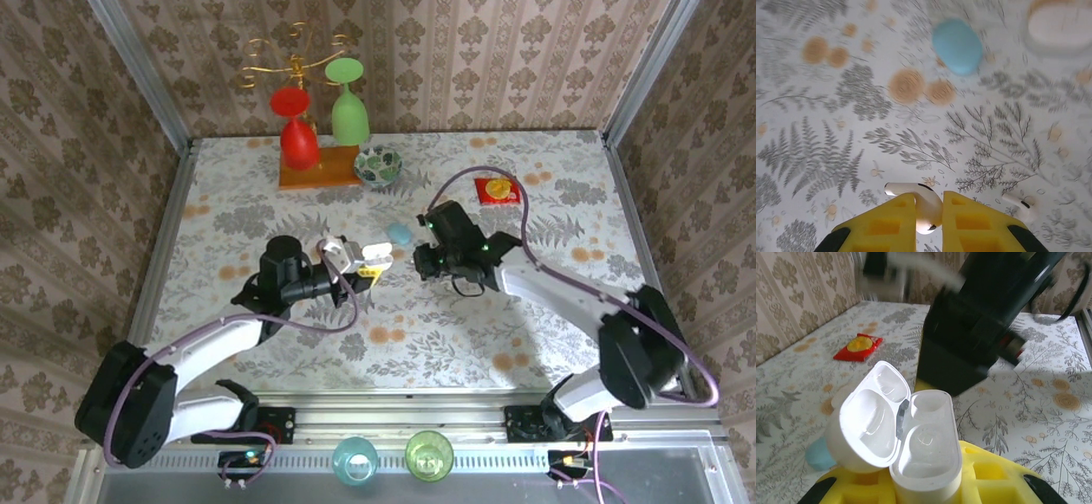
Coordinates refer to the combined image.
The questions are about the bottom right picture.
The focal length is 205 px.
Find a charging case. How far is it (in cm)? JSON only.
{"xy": [925, 459], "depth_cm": 6.1}
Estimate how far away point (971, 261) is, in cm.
13.7
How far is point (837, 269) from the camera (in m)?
0.670
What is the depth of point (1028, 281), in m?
0.131
